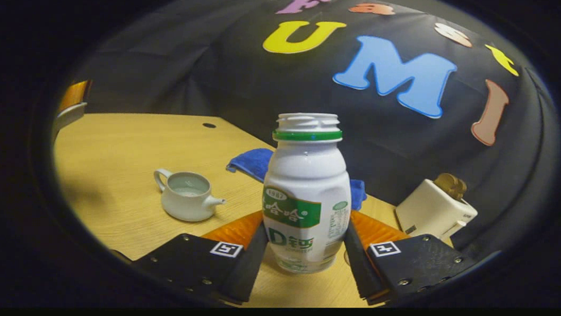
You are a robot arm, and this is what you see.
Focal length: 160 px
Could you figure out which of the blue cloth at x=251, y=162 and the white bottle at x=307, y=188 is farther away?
blue cloth

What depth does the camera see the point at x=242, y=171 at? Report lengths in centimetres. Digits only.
38.6

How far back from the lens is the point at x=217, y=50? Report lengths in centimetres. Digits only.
52.5

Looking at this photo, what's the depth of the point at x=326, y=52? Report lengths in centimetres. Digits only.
40.7

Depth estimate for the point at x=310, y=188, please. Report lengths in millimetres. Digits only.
82

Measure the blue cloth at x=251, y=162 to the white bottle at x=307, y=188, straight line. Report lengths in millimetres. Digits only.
342

